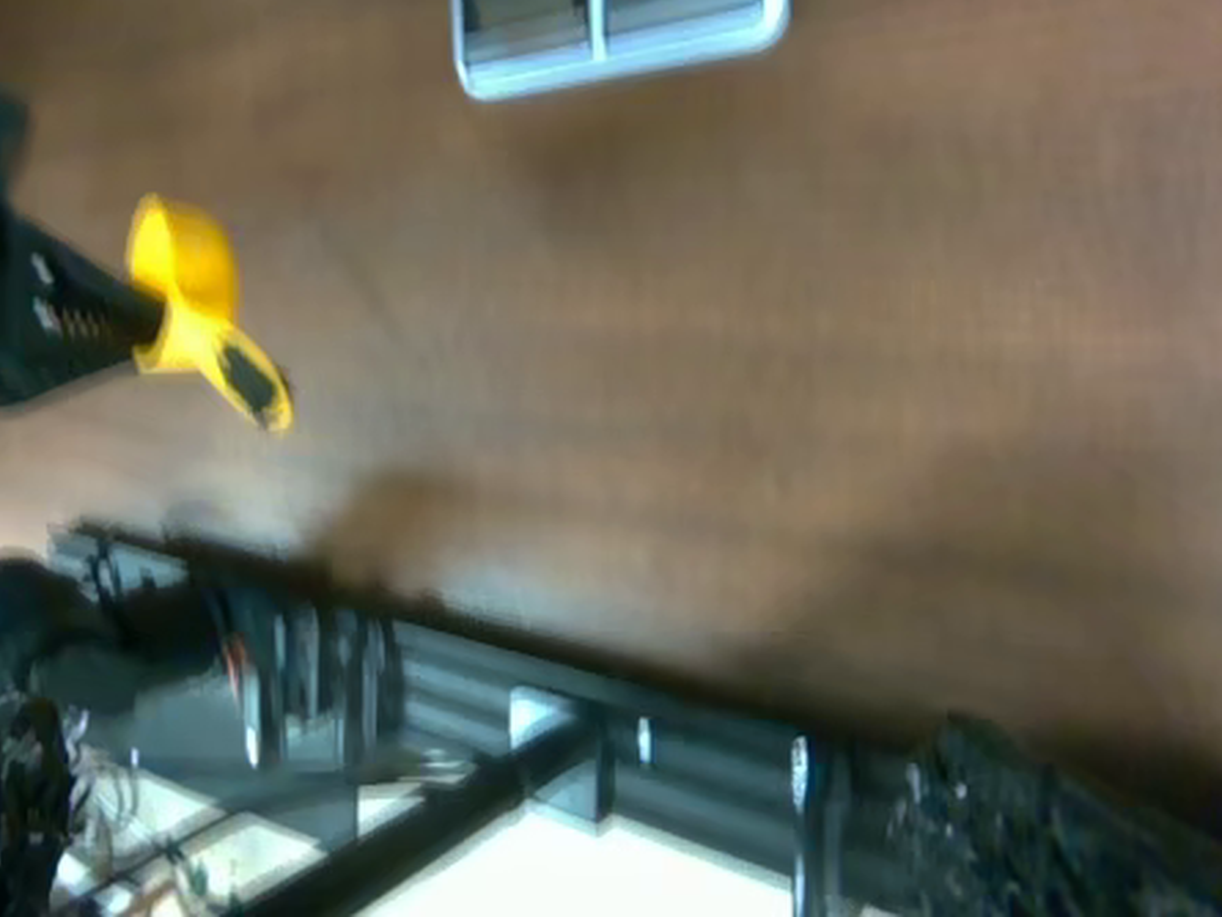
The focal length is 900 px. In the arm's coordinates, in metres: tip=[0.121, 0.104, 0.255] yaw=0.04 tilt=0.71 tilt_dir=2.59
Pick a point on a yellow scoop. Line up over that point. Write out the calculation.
Yellow scoop: pixel (182, 256)
Going straight down, the gripper lands at: (951, 488)
Offset right in the picture ≈ -0.246 m
Offset up in the picture ≈ 0.083 m
Picture right, in the arm's axes = (cos(yaw), sin(yaw)) = (cos(0.04), sin(0.04)) = (0.999, 0.040)
Picture up, in the arm's axes = (-sin(yaw), cos(yaw)) = (-0.040, 0.999)
Move = offset right × picture right + offset up × picture up = -0.246 × (0.999, 0.040) + 0.083 × (-0.040, 0.999) = (-0.249, 0.073) m
Goal = tip + move = (0.121, 0.104) + (-0.249, 0.073) = (-0.128, 0.177) m
Distance to move = √((-0.249)² + 0.073²) = 0.259 m
Already lined up (within 0.02 m)? 0.259 ≥ 0.02, so no
